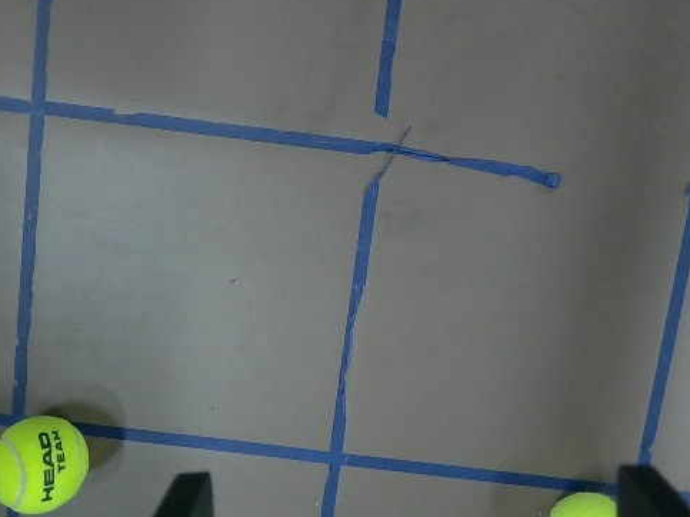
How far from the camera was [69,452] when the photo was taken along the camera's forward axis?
18.69 inches

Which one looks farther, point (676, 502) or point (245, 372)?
point (245, 372)

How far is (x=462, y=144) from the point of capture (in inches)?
18.73

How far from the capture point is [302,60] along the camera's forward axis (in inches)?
18.44

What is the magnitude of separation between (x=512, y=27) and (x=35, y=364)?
0.430 m

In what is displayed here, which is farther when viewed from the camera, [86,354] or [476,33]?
[86,354]

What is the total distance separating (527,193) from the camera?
1.577 feet

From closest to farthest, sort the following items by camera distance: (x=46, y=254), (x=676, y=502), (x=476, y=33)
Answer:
1. (x=676, y=502)
2. (x=476, y=33)
3. (x=46, y=254)

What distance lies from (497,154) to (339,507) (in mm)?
296

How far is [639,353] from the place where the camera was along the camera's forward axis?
498mm

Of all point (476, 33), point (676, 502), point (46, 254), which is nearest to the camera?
point (676, 502)

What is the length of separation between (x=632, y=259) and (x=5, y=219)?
463 mm

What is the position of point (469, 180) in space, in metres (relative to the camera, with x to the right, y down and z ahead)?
(0.090, -0.057, 0.480)

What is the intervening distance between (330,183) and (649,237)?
0.238m

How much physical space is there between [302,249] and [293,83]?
119 millimetres

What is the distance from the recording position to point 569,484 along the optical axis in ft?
1.691

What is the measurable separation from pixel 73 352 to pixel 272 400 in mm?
154

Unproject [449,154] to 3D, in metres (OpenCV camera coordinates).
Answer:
(0.076, -0.075, 0.477)

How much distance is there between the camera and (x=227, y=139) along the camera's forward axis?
1.568 ft

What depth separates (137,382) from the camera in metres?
0.508

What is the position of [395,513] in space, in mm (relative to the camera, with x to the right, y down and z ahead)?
(39, 199, 521)

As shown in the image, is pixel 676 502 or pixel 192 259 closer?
pixel 676 502

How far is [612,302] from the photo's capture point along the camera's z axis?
49.2cm
